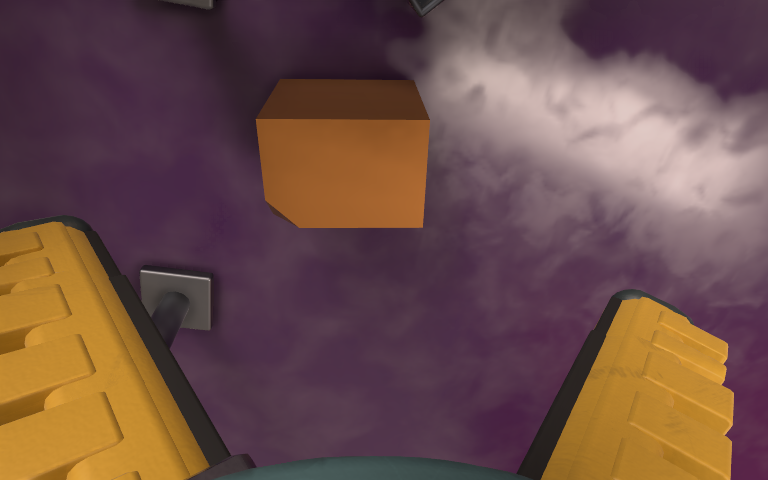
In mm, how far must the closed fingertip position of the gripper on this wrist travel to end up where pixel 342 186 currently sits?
105

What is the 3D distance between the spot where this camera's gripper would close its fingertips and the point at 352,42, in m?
0.176

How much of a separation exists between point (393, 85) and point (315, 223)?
0.275ft

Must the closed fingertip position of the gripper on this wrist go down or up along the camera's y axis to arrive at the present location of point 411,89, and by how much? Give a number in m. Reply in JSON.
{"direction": "up", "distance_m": 0.090}

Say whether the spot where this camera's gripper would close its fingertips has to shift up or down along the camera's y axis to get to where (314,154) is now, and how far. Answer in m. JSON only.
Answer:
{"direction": "up", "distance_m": 0.052}

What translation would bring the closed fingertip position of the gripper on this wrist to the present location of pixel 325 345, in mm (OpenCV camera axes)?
(-36, 59, 235)

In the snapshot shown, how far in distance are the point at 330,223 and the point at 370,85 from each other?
77mm

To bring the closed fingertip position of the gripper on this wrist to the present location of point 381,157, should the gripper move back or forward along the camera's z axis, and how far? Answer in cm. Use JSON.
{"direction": "forward", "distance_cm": 9.0}

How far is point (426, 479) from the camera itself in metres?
0.042

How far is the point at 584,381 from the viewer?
8.7 centimetres

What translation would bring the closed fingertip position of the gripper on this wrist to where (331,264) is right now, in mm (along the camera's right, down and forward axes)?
(-28, 0, 200)

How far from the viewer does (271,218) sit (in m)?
0.298

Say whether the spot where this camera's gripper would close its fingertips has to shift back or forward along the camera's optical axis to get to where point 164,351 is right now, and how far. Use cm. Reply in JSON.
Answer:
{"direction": "back", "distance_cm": 4.1}

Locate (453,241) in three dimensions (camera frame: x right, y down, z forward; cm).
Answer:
(4.4, 0.1, 31.2)

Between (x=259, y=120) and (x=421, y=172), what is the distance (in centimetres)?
7.0

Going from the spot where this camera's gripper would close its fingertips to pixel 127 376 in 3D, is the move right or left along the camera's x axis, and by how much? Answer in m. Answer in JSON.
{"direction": "left", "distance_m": 0.030}

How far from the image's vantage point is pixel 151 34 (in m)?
0.243

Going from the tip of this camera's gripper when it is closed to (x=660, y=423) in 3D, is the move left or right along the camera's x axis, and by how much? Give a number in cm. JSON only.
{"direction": "right", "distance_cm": 4.9}

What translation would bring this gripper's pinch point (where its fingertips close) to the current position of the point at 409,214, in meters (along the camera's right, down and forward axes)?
(0.017, -0.028, 0.104)

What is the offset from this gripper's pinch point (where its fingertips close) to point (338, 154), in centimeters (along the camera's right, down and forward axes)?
(-1.4, -5.2, 8.9)
